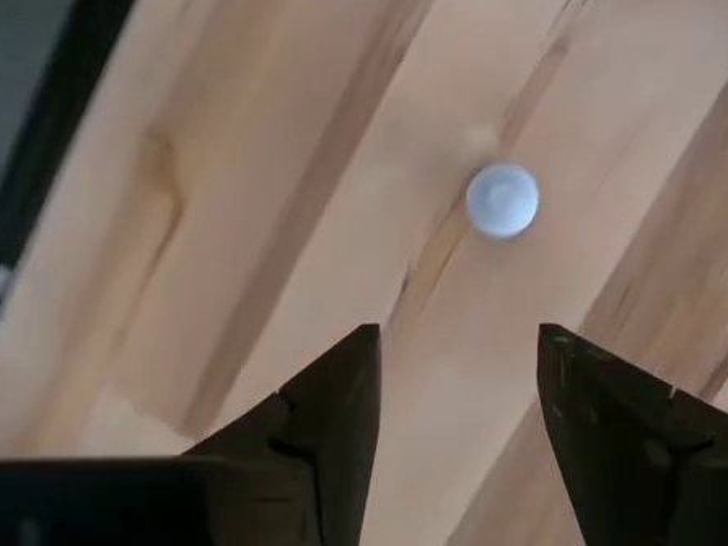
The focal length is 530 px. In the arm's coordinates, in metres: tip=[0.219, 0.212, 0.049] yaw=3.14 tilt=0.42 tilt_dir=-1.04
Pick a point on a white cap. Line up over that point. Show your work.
White cap: at (505, 217)
Spot straight below the gripper: (485, 314)
Error right in the picture ≈ 0.007 m
Error up in the picture ≈ 0.028 m
Picture right, in the arm's axes = (cos(yaw), sin(yaw)) = (cos(3.14), sin(3.14)) = (-1.000, 0.002)
Picture up, in the arm's axes = (-sin(yaw), cos(yaw)) = (-0.002, -1.000)
Move = error right * picture right + error up * picture up = 0.007 * (-1.000, 0.002) + 0.028 * (-0.002, -1.000) = (-0.007, -0.028) m
Target = tip + move = (0.219, 0.212) + (-0.007, -0.028) = (0.212, 0.184) m
Distance to move = sqrt((-0.007)^2 + (-0.028)^2) = 0.029 m
Lined up to begin with (within 0.02 m)? 0.029 >= 0.02, so no
